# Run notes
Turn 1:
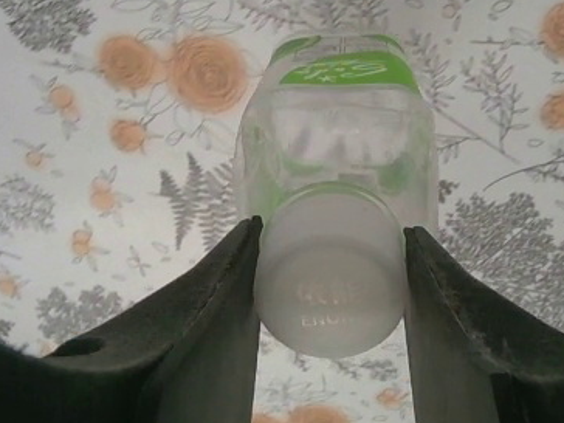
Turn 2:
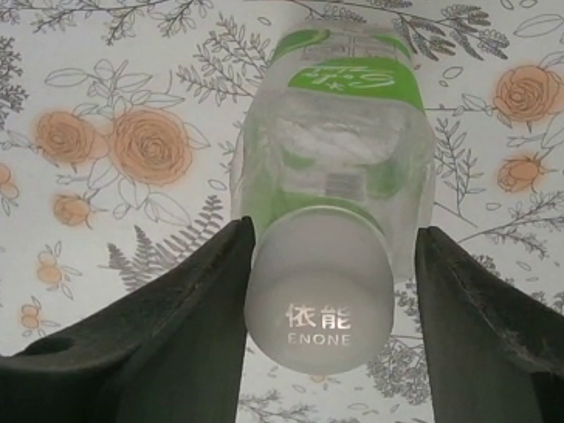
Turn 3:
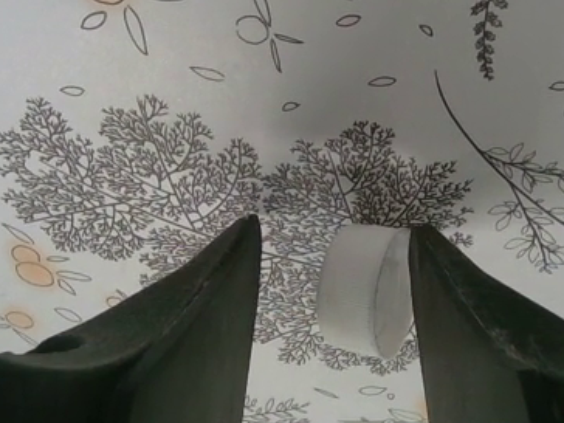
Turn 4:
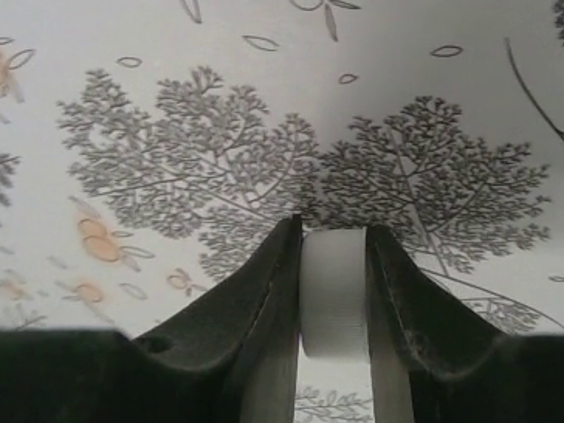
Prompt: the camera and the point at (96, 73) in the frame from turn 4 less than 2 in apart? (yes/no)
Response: no

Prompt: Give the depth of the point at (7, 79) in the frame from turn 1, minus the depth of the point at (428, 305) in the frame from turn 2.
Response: 7.8 in

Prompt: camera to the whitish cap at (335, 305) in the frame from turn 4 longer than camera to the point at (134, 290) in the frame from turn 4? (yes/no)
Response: no

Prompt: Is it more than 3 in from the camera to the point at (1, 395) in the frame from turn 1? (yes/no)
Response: no

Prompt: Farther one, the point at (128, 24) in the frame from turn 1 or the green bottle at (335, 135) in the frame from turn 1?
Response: the point at (128, 24) in the frame from turn 1

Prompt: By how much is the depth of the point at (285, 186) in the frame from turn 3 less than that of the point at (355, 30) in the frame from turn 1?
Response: 5.0 in

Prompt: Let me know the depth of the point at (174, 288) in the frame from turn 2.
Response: around 4.0 in

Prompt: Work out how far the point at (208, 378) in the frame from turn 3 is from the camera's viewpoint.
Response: around 3.7 in

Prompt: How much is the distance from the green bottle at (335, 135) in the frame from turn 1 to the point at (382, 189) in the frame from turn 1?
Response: around 0.7 in

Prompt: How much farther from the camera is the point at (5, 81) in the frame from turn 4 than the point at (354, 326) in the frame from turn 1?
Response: 0.9 in

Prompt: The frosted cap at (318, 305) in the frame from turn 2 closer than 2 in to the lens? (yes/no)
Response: no

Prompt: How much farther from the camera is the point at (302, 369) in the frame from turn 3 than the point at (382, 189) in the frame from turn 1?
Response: 1.8 in

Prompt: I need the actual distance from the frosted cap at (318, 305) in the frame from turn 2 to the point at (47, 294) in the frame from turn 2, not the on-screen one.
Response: around 10.2 in

